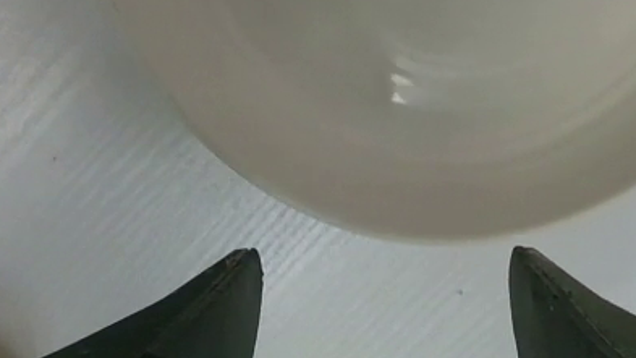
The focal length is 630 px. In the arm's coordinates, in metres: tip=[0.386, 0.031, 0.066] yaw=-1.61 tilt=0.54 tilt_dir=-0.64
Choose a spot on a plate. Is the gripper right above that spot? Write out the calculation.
Plate: at (444, 17)
Going straight down, the gripper lands at: (332, 184)
Gap right in the picture ≈ 0.033 m
Gap up in the picture ≈ 0.047 m
Picture right, in the arm's axes = (cos(yaw), sin(yaw)) = (cos(-1.61), sin(-1.61)) = (-0.039, -0.999)
Picture up, in the arm's axes = (-sin(yaw), cos(yaw)) = (0.999, -0.039)
Move = gap right · picture right + gap up · picture up = 0.033 · (-0.039, -0.999) + 0.047 · (0.999, -0.039) = (0.046, -0.035) m
Goal = tip + move = (0.386, 0.031) + (0.046, -0.035) = (0.432, -0.004) m
Distance to move = √(0.046² + (-0.035)²) = 0.058 m
Lined up (within 0.02 m)? 0.058 ≥ 0.02, so no
